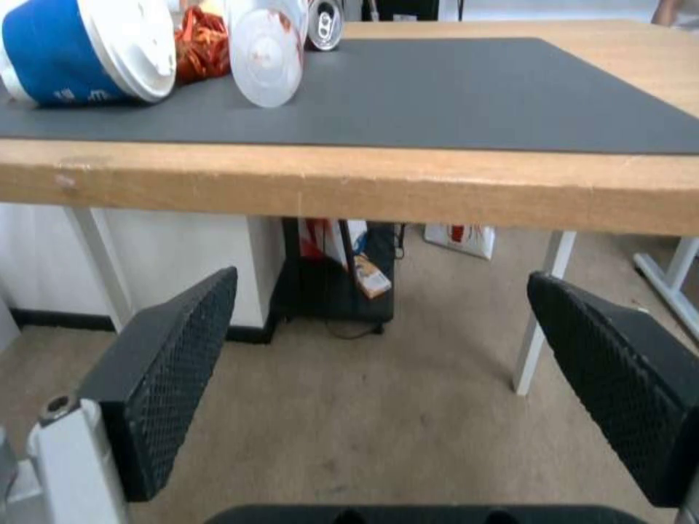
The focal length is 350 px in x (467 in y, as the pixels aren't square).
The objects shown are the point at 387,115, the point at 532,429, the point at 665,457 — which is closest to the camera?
the point at 665,457

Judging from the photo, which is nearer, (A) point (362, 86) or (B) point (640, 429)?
(B) point (640, 429)

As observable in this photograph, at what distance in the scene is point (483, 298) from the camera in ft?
4.223

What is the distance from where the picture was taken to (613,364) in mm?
84

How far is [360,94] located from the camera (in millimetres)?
300

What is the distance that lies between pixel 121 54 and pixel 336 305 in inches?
36.68

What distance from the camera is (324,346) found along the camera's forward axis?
113.4 centimetres

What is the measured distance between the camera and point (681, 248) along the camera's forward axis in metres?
1.196

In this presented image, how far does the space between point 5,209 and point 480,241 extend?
1.576 meters

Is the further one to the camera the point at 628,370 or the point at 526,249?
the point at 526,249

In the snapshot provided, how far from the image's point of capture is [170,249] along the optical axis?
1.033 meters

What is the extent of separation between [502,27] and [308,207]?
591mm

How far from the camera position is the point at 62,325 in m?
1.194

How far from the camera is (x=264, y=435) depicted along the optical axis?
91.9cm

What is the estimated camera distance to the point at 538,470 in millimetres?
845

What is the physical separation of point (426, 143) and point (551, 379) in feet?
3.387

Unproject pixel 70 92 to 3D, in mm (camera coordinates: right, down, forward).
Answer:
(-226, -104, 280)

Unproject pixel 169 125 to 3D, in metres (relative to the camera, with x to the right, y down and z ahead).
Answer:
(-0.132, -0.076, 0.256)

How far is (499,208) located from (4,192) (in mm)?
302

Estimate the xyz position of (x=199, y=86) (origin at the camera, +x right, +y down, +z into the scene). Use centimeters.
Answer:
(-14.5, -12.8, 33.7)

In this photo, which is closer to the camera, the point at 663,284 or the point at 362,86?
the point at 362,86

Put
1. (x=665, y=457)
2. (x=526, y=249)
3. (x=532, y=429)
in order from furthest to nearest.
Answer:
(x=526, y=249) > (x=532, y=429) > (x=665, y=457)

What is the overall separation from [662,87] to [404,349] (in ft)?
2.943
